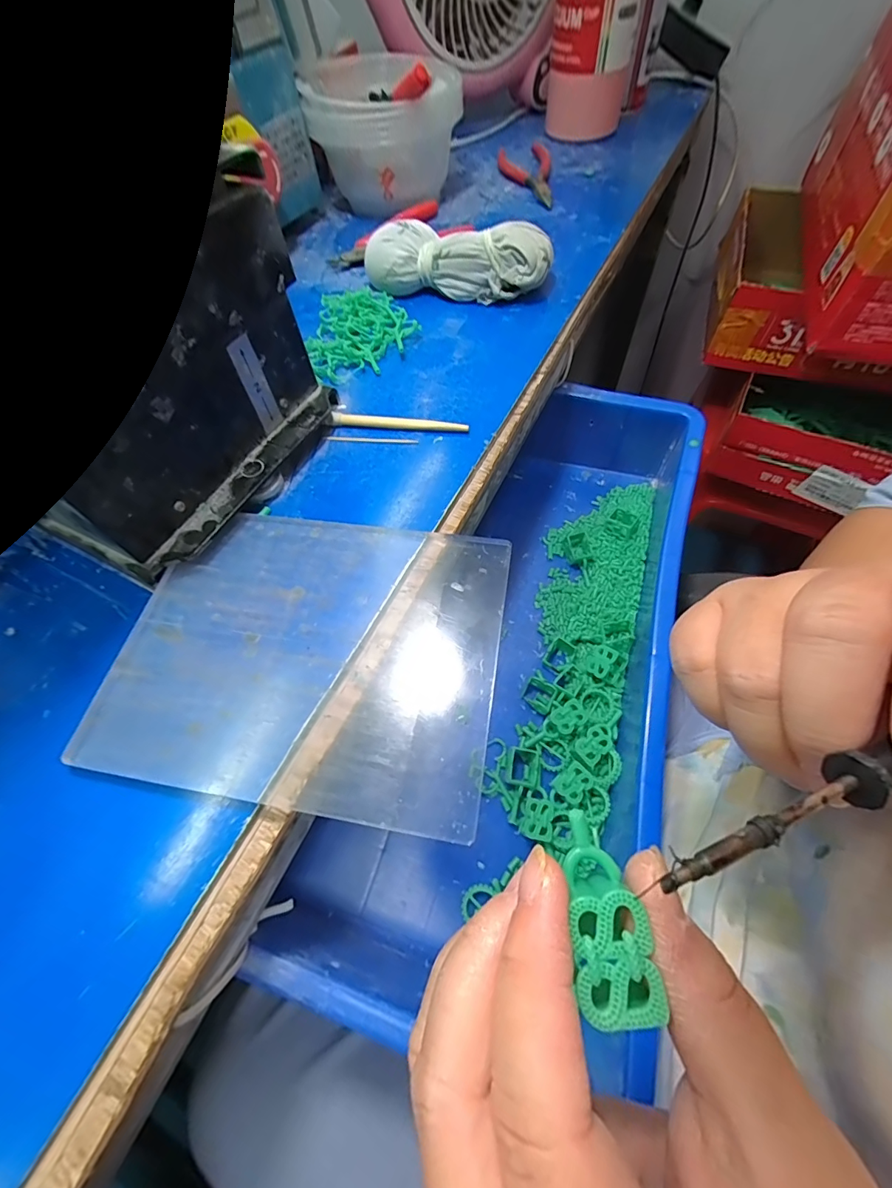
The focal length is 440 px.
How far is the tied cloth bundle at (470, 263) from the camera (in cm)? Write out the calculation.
Edge pixels: (364, 262), (552, 263)
Real size across the view ≈ 14.1 cm
Apparent size = √((552 - 364)² + (263 - 262)²) = 188 px
Depth = focal length × real size / apparent size = 440 × 14.1 / 188 = 33.0 cm
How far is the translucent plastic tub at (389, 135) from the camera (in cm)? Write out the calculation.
Edge pixels: (379, 52), (379, 220)
Real size across the view ≈ 14.9 cm
Apparent size = 220 - 52 = 168 px
Depth = focal length × real size / apparent size = 440 × 14.9 / 168 = 39.0 cm
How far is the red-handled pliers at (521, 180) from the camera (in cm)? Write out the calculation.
Edge pixels: (541, 143), (541, 205)
Real size across the view ≈ 6.1 cm
Apparent size = 205 - 143 = 62 px
Depth = focal length × real size / apparent size = 440 × 6.1 / 62 = 43.3 cm
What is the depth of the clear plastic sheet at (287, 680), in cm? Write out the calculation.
Edge pixels: (67, 745), (478, 822)
Real size across the view ≈ 19.2 cm
Apparent size = √((478 - 67)² + (822 - 745)²) = 418 px
Depth = focal length × real size / apparent size = 440 × 19.2 / 418 = 20.2 cm
